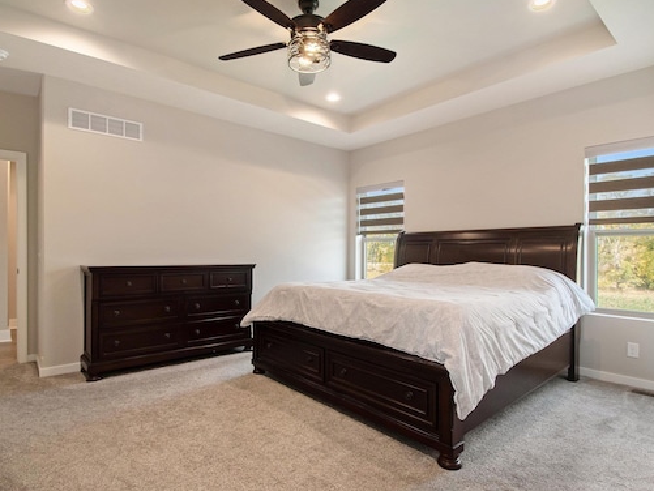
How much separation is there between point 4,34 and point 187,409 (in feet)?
10.2

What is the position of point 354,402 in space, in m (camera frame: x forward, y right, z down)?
(2.59, 0.19, 1.09)

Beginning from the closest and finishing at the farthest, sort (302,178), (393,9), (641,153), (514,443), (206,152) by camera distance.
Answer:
(514,443) < (393,9) < (641,153) < (206,152) < (302,178)

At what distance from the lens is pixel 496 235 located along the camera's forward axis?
4220 mm

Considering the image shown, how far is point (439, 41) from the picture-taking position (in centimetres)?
333

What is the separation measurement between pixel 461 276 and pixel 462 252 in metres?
0.68

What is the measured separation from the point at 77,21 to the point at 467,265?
162 inches

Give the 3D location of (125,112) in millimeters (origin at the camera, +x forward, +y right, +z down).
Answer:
(3841, -2085, -1370)

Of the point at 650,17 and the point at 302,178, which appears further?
the point at 302,178

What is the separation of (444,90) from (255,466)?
3877 millimetres

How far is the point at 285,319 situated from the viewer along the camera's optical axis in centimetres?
317

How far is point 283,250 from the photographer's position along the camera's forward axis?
5172 mm

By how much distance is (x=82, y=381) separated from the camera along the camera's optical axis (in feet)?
10.6

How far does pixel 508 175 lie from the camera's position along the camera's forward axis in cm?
422

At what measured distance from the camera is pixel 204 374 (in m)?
3.50

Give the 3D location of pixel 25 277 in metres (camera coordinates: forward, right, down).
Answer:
(3.85, -3.18, 0.34)

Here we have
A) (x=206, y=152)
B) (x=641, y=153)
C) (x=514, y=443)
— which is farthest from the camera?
(x=206, y=152)

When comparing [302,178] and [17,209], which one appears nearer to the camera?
[17,209]

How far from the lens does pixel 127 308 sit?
3.49 metres

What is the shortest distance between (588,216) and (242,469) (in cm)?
375

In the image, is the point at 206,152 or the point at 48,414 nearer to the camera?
the point at 48,414

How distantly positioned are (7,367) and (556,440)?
4.77m

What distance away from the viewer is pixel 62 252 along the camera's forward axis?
345 centimetres
